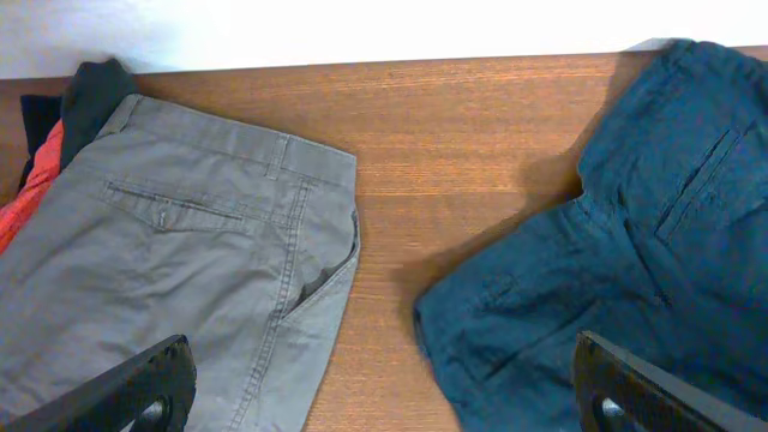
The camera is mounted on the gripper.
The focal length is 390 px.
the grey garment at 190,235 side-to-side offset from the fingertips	left 18.5cm
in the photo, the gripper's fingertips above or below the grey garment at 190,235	below
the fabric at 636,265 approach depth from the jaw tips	24.3cm
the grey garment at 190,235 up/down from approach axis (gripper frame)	down 10.5cm
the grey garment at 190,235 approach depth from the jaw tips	25.0cm
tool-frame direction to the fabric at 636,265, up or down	down
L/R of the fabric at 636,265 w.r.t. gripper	right
